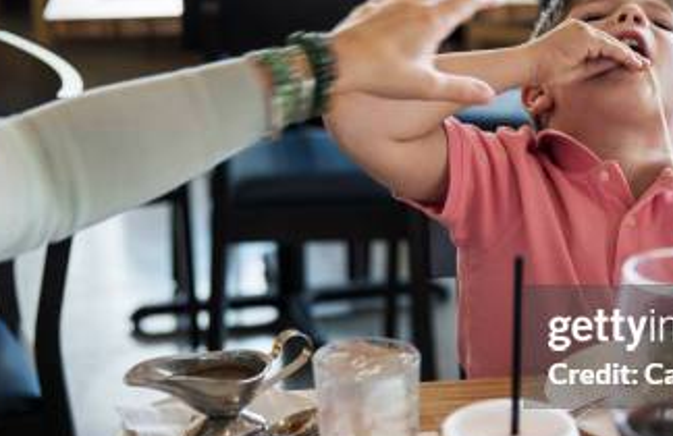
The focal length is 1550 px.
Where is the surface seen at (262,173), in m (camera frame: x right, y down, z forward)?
(-0.14, -0.09, 2.97)

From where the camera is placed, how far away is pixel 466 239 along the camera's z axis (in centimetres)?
171

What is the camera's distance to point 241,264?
435cm

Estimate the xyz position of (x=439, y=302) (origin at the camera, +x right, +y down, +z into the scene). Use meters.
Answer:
(0.26, 0.21, 3.88)

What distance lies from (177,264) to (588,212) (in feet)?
7.55

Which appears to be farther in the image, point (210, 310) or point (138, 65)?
point (138, 65)

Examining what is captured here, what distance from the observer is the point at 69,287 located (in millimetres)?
4144

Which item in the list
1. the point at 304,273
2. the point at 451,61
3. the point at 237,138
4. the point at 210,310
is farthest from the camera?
the point at 304,273

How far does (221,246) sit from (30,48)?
2.59ft

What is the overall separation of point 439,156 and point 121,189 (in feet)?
1.62

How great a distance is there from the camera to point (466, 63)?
1.64 meters

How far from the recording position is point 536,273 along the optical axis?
1695 millimetres

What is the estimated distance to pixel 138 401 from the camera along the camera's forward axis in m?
1.42

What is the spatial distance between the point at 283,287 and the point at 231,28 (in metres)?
1.03

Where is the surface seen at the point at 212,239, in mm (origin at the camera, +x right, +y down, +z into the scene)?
(-235, 41, 2972)

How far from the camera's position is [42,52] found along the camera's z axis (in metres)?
2.23

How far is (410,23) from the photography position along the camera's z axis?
4.38 feet

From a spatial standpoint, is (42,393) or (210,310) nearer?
(42,393)

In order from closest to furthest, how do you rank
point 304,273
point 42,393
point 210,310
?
point 42,393
point 210,310
point 304,273

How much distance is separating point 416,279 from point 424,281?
0.24 feet

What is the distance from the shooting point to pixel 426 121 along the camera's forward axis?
64.7 inches

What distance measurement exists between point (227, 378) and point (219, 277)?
64.7 inches

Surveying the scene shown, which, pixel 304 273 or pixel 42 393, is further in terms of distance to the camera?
pixel 304 273
